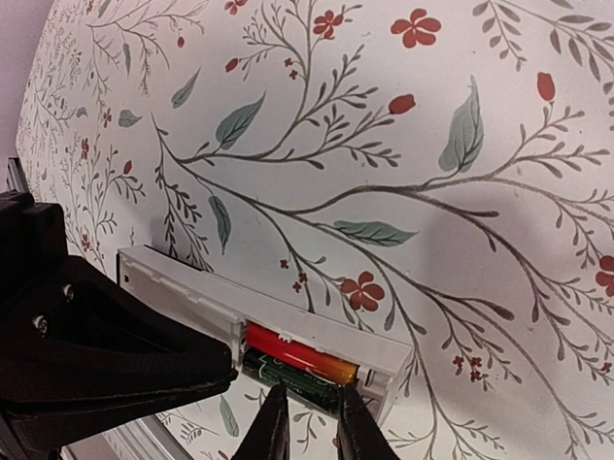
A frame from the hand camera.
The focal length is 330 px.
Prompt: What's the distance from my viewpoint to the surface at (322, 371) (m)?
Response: 0.104 m

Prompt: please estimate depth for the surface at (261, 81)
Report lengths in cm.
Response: 13.0 cm

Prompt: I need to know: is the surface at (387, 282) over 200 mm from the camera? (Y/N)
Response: N

